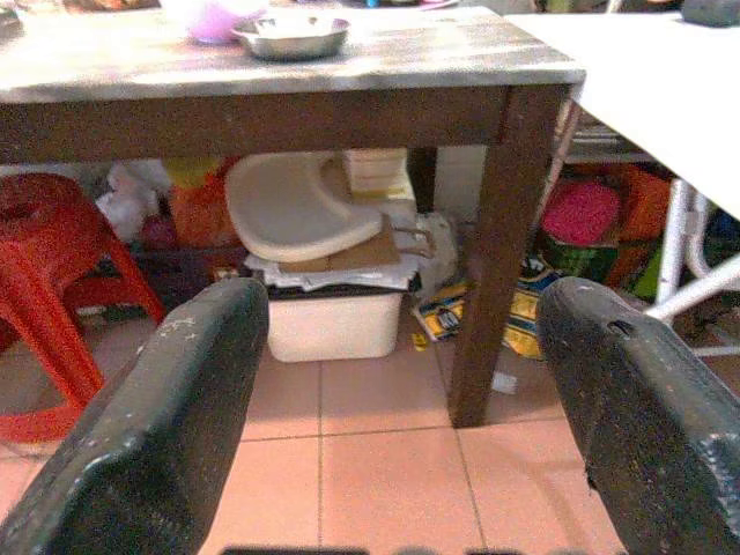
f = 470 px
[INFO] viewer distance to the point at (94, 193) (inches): 40.2
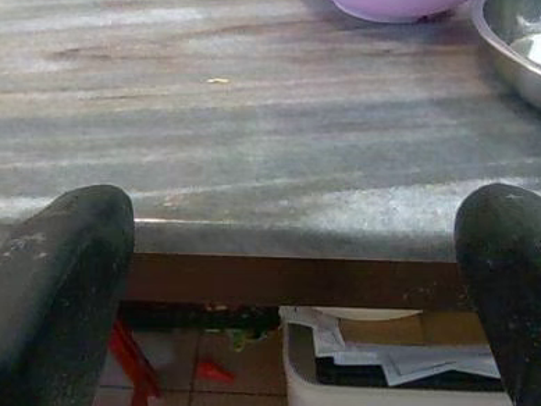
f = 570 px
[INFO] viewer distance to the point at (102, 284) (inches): 3.3
